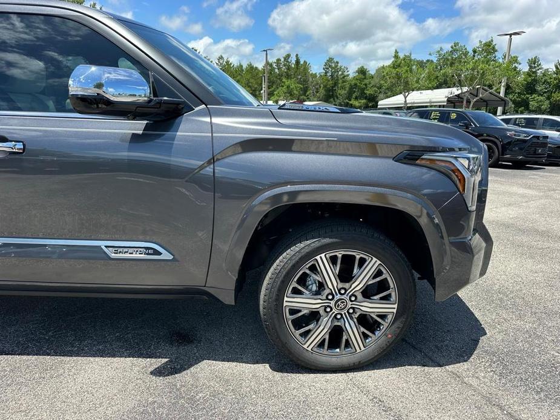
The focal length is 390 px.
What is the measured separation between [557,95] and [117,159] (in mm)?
49413

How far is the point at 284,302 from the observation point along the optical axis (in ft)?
6.84

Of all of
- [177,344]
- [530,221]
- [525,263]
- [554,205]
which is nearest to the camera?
[177,344]

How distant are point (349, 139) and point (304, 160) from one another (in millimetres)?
252

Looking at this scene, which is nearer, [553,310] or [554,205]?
[553,310]

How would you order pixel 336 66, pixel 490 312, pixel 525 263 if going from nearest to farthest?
1. pixel 490 312
2. pixel 525 263
3. pixel 336 66

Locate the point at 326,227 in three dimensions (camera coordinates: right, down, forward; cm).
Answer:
(25, 9, 205)

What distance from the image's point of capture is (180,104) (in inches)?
77.7

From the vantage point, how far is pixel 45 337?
2.47 meters

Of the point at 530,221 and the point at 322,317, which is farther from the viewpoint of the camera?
the point at 530,221

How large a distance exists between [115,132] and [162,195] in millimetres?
389

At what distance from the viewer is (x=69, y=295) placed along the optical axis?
2137 millimetres

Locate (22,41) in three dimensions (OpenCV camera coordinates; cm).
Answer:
(-139, -91, 210)

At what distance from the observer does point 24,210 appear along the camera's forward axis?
198 cm

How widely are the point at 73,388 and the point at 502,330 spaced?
269 cm

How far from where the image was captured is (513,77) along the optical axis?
89.5 ft

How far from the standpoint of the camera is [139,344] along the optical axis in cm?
244

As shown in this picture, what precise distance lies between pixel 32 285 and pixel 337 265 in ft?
5.40

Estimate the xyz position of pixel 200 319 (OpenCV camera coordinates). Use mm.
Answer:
(-559, 774, 2752)

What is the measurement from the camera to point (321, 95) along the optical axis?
248ft

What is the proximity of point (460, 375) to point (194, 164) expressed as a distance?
1870 mm

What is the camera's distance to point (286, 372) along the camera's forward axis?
87.1 inches

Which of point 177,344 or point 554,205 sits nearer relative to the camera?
point 177,344
